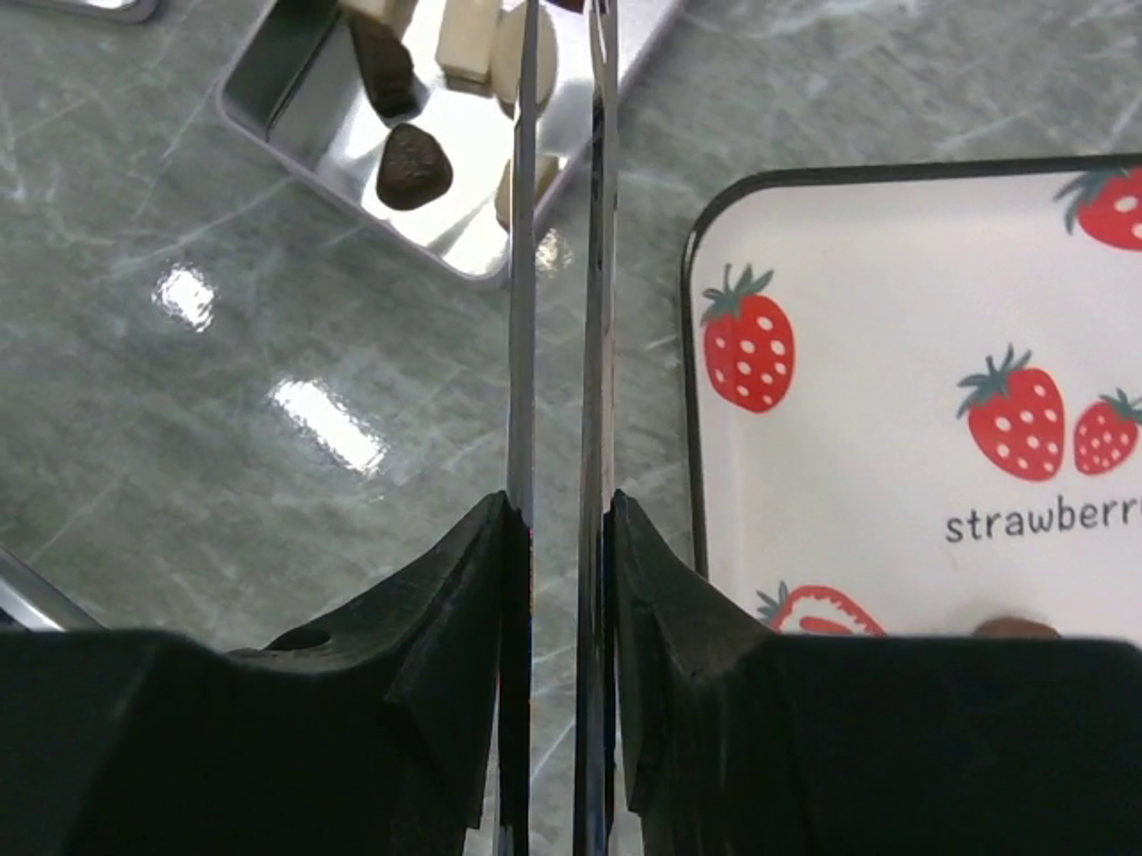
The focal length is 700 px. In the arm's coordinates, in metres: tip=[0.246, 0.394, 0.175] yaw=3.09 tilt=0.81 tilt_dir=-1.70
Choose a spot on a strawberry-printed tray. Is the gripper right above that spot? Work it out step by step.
Strawberry-printed tray: at (914, 337)
Spot straight below the gripper: (550, 440)
Offset right in the image ≈ 0.164 m
Offset up in the image ≈ 0.045 m
Image right, in the arm's axes = (cos(yaw), sin(yaw)) = (cos(3.09), sin(3.09)) = (-0.999, 0.052)
Image up, in the arm's axes = (-sin(yaw), cos(yaw)) = (-0.052, -0.999)
Move = offset right × image right + offset up × image up = 0.164 × (-0.999, 0.052) + 0.045 × (-0.052, -0.999) = (-0.166, -0.036) m
Target = tip + move = (0.246, 0.394) + (-0.166, -0.036) = (0.080, 0.358) m
Distance to move = √((-0.166)² + (-0.036)²) = 0.170 m
Lined up (within 0.02 m)? 0.170 ≥ 0.02, so no
